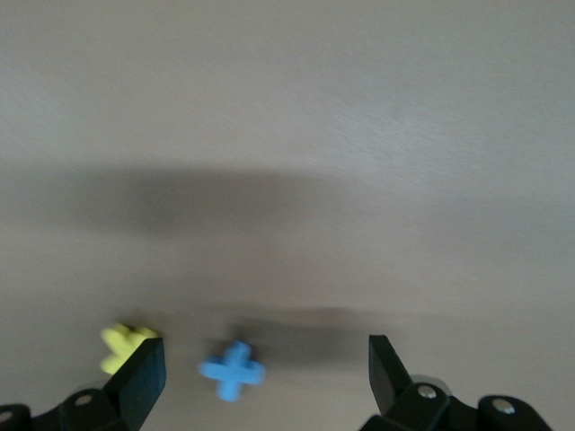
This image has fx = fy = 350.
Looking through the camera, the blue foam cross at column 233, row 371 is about 18 centimetres away.
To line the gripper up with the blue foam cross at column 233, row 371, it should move 2 centimetres to the left and 2 centimetres down.
